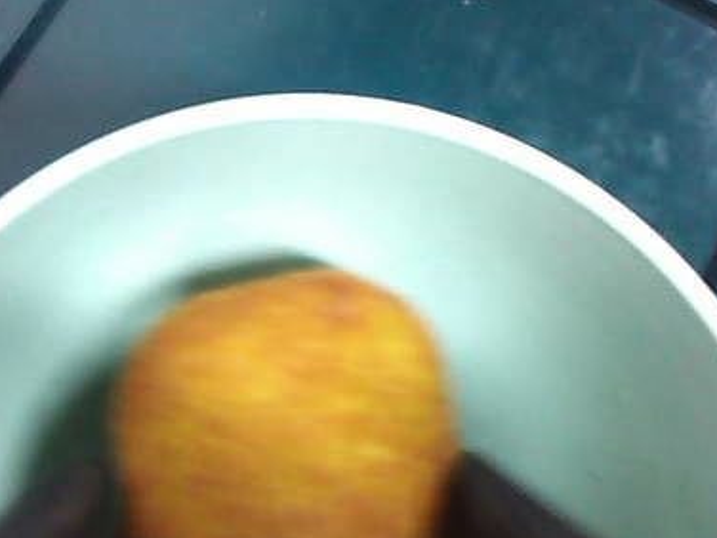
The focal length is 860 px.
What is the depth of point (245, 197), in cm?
13.3
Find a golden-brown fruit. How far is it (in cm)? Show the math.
Pixel: (286, 388)
Opposite edges: (123, 495), (445, 501)
Size in pixels = sqrt((445 - 123)^2 + (501 - 495)^2) = 322 px
Actual size ≈ 4.1 cm
Distance = focal length * actual size / size in pixels = 860 * 4.1 / 322 = 11.0 cm
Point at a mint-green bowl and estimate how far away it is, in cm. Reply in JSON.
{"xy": [611, 367], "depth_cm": 12.5}
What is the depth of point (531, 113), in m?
0.18
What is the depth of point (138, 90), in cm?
18.0
